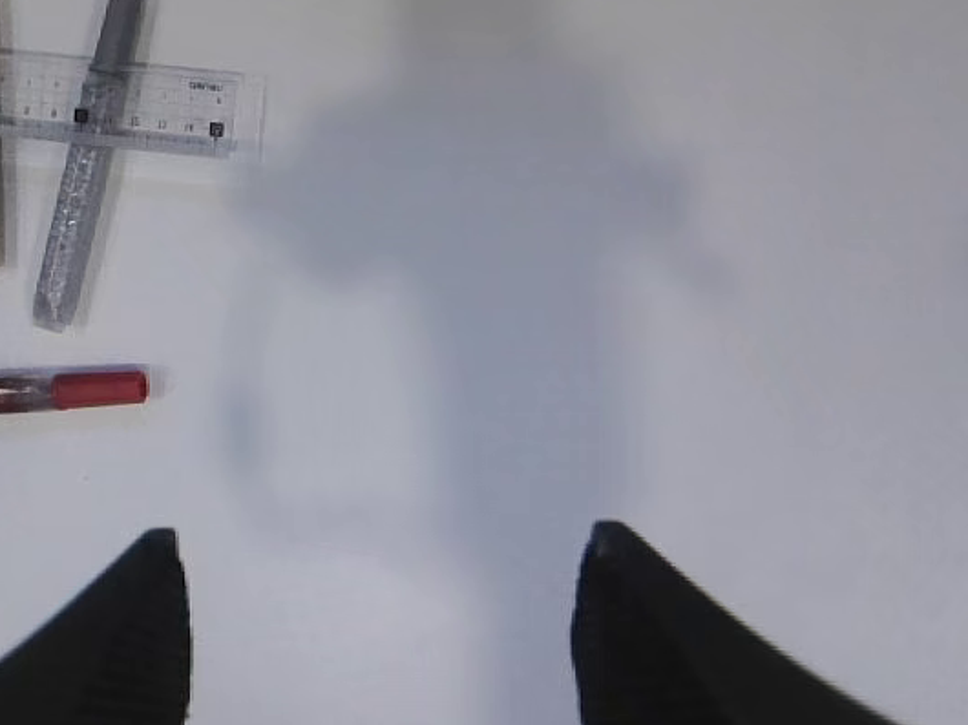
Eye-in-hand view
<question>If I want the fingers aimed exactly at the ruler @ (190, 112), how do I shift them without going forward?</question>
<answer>0.067 metres left, 0.018 metres up</answer>
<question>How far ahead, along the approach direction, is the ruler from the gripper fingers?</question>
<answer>0.255 metres</answer>
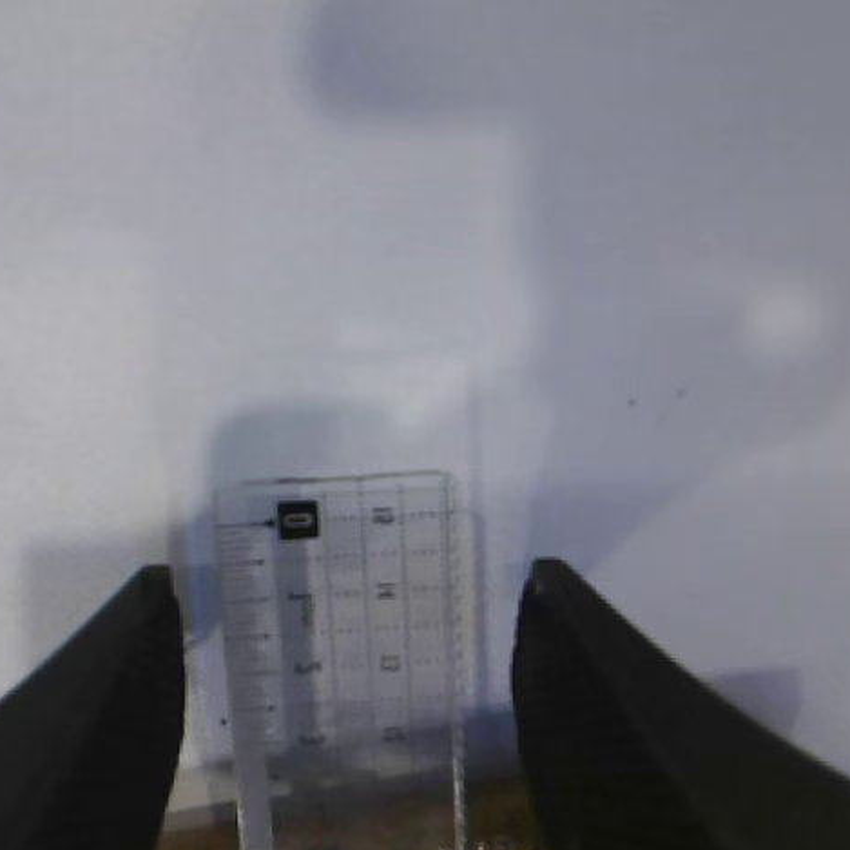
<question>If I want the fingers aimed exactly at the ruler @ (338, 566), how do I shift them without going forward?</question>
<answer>0.001 metres left, 0.003 metres up</answer>
